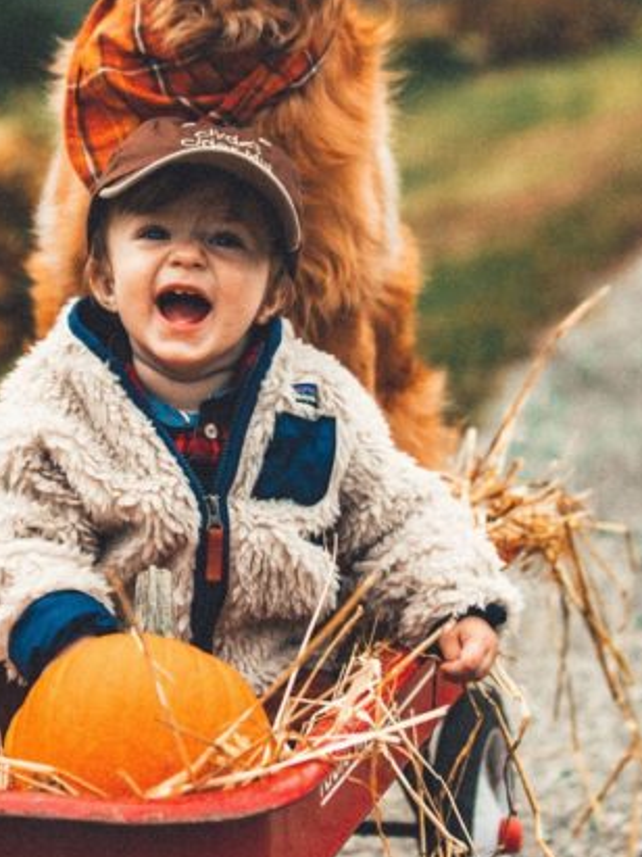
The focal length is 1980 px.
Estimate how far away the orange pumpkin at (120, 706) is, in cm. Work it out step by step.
Opposite edges: (25, 694), (267, 755)
True size ≈ 34.2 cm
Size in pixels = √((267 - 25)² + (755 - 694)²) = 250 px
Depth = focal length · true size / size in pixels = 1980 · 34.2 / 250 = 270.9 cm
